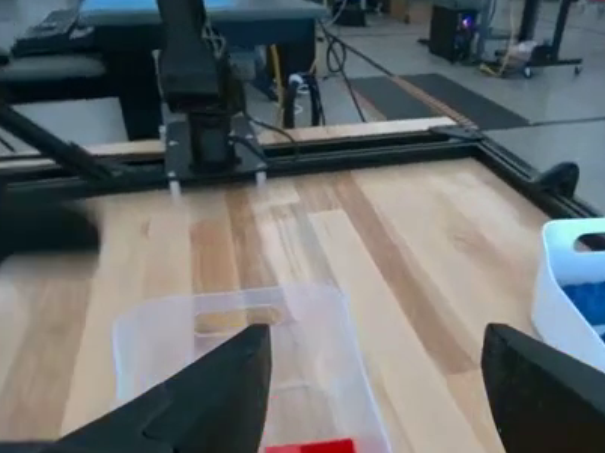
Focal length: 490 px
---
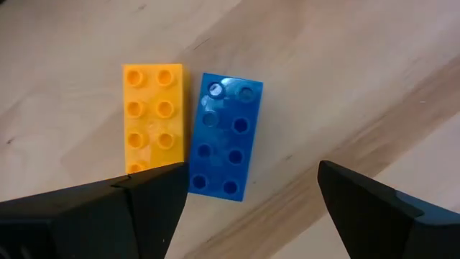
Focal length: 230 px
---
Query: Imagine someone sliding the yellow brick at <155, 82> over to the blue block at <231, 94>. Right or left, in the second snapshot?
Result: right
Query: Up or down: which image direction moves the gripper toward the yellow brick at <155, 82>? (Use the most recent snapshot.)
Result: up
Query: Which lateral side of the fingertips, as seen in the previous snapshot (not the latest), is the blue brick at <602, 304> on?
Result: right
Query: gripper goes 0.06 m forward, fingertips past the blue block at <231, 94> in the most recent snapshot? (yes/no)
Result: yes
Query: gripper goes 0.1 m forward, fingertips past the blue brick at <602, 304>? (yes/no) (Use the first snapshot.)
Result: no
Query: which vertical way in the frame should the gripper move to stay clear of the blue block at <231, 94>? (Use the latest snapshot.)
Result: down
